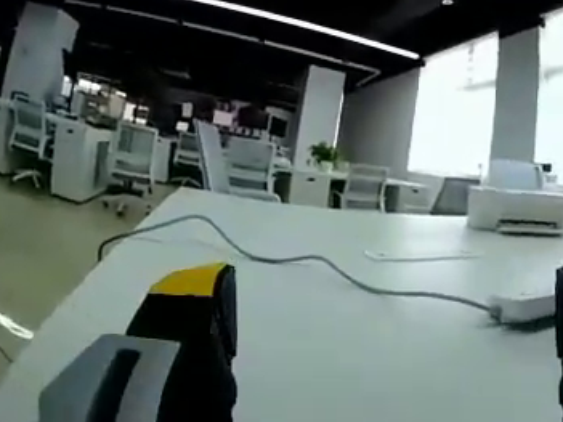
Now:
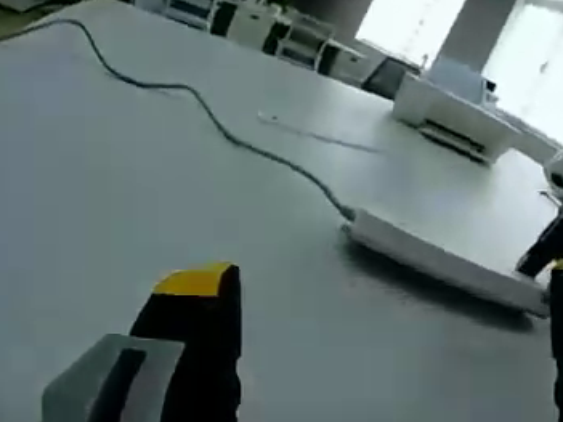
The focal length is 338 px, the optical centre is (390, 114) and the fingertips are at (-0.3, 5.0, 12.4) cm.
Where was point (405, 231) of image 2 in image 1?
[530, 298]
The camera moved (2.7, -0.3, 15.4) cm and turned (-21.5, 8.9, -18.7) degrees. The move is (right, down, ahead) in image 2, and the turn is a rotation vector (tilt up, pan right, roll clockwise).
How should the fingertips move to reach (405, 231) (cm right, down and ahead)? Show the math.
In image 1: (530, 298)
Lens distortion: too large to triangulate
Estimated depth ~ 28.4 cm
Right of the camera ~ 1.3 cm
Down from the camera ~ 10.2 cm
From the fingertips = (right, down, depth) - fingertips = (1.3, 10.2, 28.4) - (-0.3, 5.0, 12.4) = (1.6, 5.2, 16.0) cm
If I closed now, would that point be between the fingertips? no
